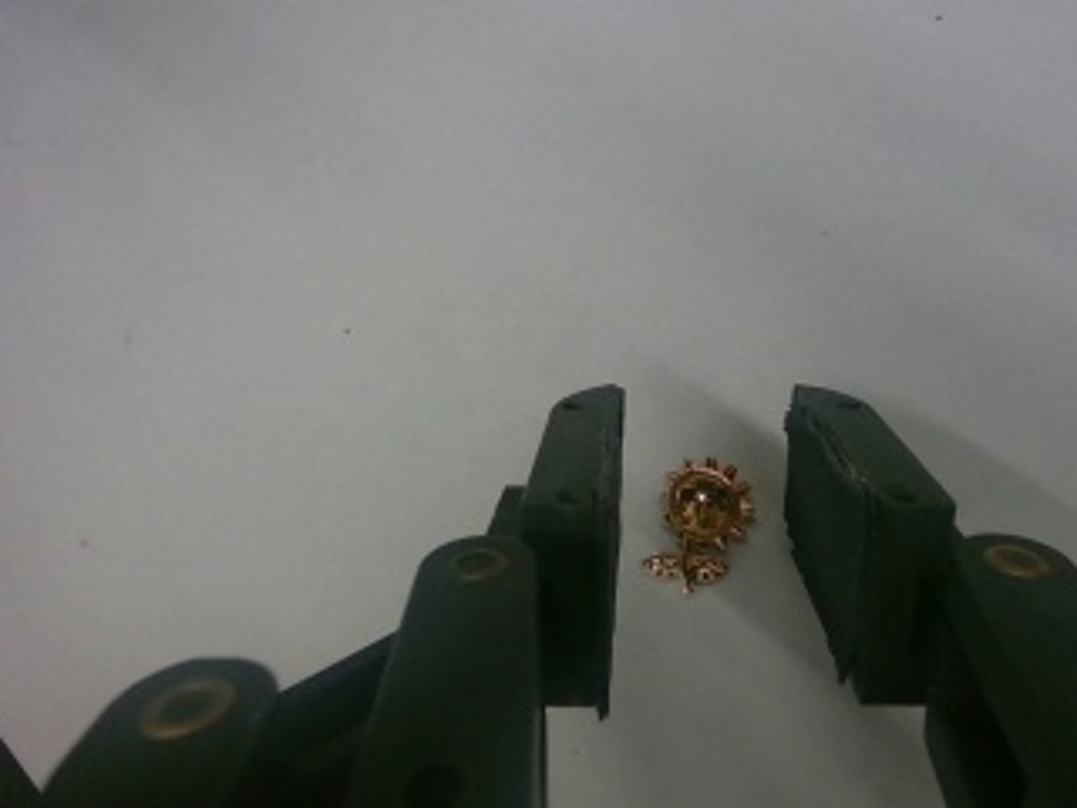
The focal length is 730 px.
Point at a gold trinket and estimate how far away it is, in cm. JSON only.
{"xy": [698, 520], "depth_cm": 11.9}
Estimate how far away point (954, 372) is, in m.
0.11
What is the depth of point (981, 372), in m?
0.11
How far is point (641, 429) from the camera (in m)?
0.12
